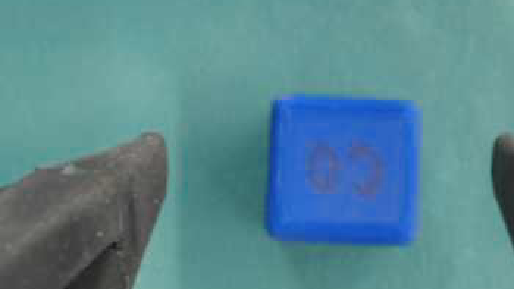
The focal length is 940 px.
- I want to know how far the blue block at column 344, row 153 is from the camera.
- I'd say 241 mm.
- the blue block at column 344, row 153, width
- It measures about 38 mm.
